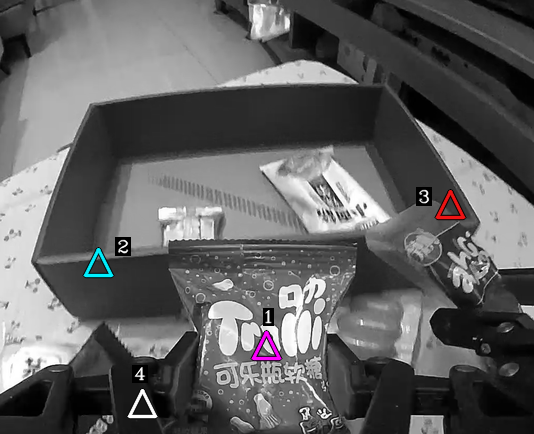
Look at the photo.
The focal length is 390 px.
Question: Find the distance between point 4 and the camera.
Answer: Point 4 lies at roughly 76 mm from the camera.

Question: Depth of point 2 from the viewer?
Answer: The distance from the camera to point 2 is 208 mm.

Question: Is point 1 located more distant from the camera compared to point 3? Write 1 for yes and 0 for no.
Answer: 0

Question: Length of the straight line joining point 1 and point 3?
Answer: Taking depth into account, point 1 and point 3 are 190 mm apart.

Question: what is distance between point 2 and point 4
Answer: The distance from point 2 to point 4 is 149 mm.

